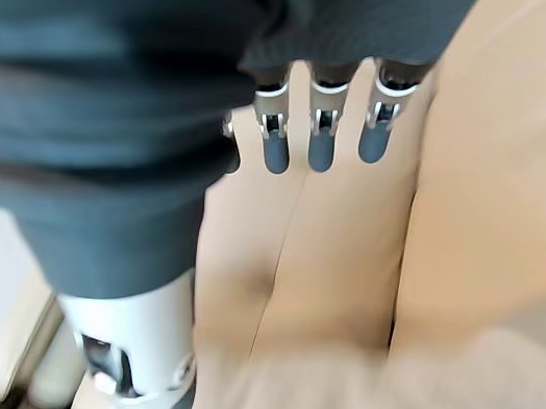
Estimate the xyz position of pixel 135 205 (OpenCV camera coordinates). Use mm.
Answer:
(-25, 0, 60)

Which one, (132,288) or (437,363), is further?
(437,363)

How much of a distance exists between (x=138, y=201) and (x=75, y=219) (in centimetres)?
1.2

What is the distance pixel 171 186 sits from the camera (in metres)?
0.06

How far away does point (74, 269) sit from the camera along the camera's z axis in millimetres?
66

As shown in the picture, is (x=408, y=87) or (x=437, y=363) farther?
(x=437, y=363)

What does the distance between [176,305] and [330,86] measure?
110mm

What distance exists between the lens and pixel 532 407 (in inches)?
8.90

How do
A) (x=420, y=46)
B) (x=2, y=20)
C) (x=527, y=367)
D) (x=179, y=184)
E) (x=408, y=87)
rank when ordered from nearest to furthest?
1. (x=2, y=20)
2. (x=179, y=184)
3. (x=420, y=46)
4. (x=408, y=87)
5. (x=527, y=367)

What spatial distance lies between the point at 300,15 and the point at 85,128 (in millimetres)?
47

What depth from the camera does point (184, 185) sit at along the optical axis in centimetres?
6.5

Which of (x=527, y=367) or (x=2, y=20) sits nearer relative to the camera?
(x=2, y=20)

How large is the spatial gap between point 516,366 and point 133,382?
0.29 metres

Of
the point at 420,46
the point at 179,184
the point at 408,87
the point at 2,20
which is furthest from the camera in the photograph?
the point at 408,87

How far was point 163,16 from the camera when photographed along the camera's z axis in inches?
1.92

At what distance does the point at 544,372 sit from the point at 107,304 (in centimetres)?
31.1

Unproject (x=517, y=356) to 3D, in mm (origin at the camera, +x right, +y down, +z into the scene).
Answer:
(192, 120, 260)

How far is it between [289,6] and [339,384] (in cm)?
33.2

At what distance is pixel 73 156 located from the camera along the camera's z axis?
55mm

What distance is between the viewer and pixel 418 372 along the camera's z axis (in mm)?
289

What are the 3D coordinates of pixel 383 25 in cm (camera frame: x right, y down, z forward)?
(2.5, -4.1, 8.1)

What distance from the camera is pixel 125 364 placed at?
0.08 meters

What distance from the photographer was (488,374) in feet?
0.85
